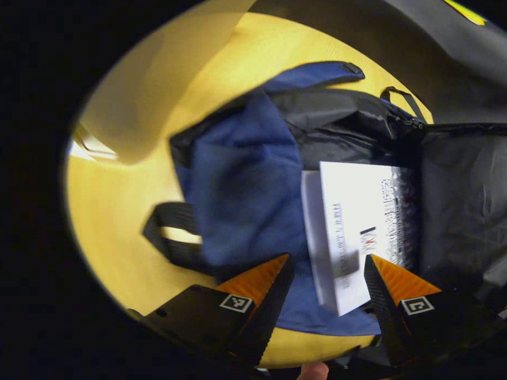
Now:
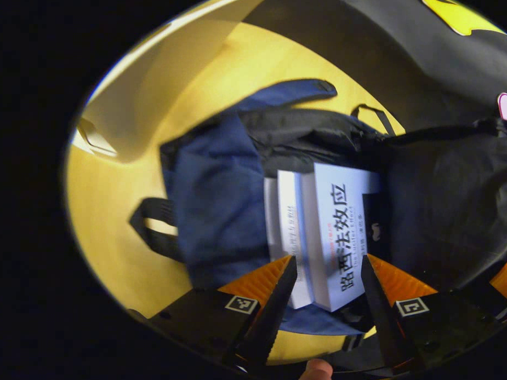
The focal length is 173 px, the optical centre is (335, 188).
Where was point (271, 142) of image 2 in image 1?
[308, 125]
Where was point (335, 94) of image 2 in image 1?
[362, 76]
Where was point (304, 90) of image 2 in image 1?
[331, 71]
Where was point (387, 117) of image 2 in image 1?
[414, 101]
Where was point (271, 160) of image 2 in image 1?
[307, 148]
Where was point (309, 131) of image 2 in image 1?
[351, 112]
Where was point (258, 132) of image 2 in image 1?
[293, 114]
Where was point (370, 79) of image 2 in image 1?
[394, 62]
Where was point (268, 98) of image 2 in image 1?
[294, 80]
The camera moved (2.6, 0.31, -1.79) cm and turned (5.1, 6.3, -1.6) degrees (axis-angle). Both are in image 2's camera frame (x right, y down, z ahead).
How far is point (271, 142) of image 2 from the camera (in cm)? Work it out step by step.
Match in image 1: (308, 125)
Lens distortion: too large to triangulate
Estimated depth ≈ 15.8 cm
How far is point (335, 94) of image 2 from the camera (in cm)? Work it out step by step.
Match in image 1: (362, 76)
Lens distortion: too large to triangulate
Estimated depth ≈ 28.7 cm
